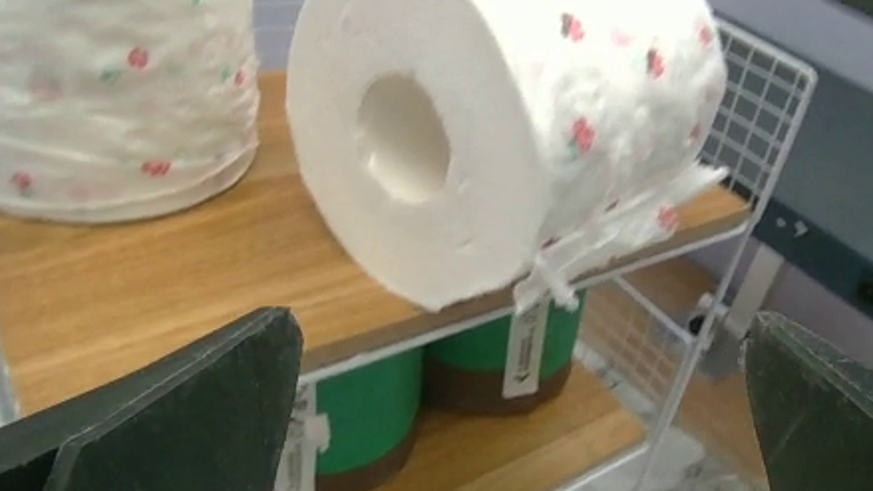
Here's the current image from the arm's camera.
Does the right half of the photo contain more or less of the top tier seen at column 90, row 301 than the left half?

less

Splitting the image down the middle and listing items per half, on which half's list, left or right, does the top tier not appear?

right

